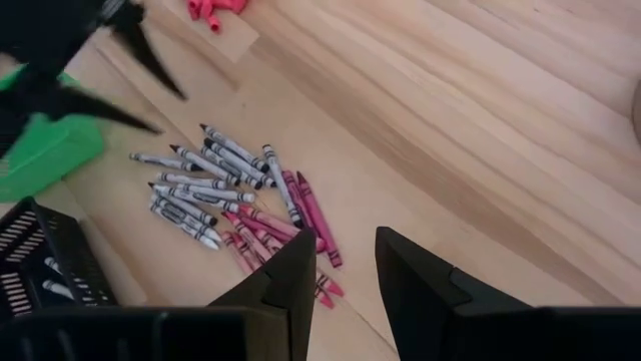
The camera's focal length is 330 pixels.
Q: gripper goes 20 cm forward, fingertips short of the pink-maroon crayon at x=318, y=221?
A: No
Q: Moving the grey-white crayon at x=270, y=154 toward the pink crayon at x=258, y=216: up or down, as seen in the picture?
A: down
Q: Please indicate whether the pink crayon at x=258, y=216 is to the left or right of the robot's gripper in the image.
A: left
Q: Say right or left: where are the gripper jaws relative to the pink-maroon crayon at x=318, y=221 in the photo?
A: right
